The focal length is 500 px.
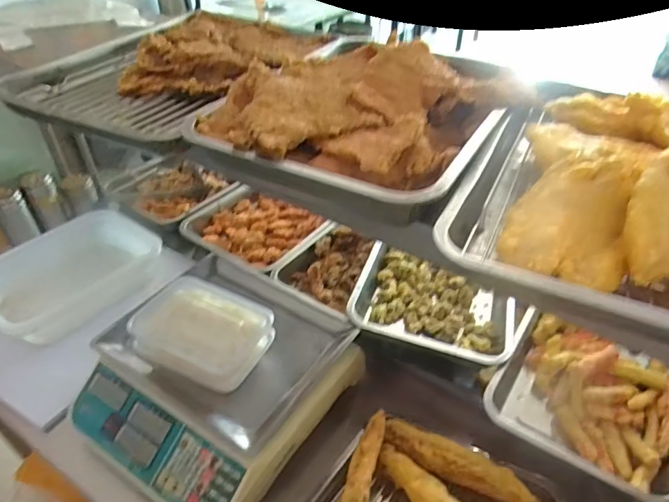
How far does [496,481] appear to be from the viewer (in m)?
0.627

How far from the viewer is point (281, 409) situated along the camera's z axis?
2.210ft

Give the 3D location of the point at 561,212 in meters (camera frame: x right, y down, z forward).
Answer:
(0.170, -0.029, 0.362)

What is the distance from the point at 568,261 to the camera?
1.129 feet

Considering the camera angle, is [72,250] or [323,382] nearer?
[323,382]

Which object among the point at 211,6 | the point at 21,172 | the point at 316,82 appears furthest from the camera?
the point at 211,6

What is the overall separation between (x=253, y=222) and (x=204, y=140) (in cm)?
66.4

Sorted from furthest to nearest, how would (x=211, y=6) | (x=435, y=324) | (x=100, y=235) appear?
(x=211, y=6), (x=100, y=235), (x=435, y=324)

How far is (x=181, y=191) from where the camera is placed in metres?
1.219

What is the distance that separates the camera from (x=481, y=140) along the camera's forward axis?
44.7 centimetres

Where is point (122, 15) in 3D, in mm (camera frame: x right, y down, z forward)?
(-370, -414, 910)

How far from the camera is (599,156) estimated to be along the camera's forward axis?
39.0 centimetres

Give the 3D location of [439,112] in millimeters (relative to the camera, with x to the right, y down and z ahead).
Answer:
(108, -141, 504)

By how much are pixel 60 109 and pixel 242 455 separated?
44.9 centimetres

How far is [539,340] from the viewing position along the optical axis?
79.6cm

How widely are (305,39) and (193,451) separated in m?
0.593

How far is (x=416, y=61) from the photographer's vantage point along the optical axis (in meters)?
0.506

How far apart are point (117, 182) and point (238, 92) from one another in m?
0.818

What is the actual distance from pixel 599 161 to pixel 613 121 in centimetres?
12.2

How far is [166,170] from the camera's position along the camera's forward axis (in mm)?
1230

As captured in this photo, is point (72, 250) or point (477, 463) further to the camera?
point (72, 250)

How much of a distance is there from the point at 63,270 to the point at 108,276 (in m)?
0.104
